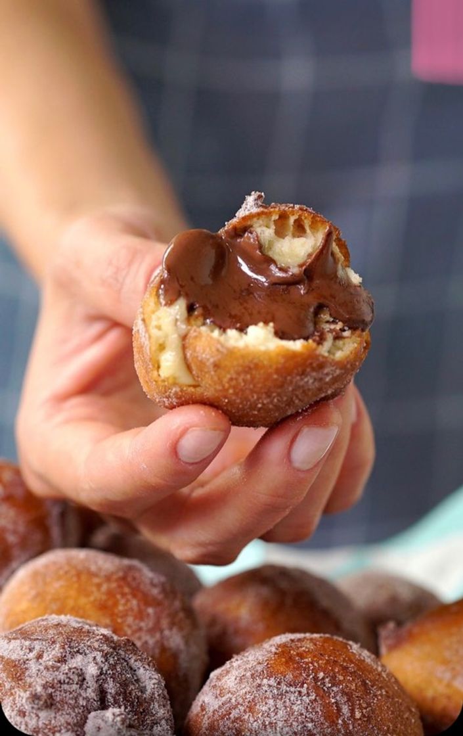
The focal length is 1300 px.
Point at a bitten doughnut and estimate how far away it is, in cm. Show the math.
Location: (255, 316)
Edge pixels: (138, 371), (352, 271)
Span in the image = √((352 - 138)² + (371 - 271)²) = 236 px
Actual span ≈ 6.3 cm
Distance = focal length × actual span / span in the image = 1300 × 6.3 / 236 = 34.7 cm
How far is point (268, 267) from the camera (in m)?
0.348
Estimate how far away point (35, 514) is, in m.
0.451
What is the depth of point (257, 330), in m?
0.339
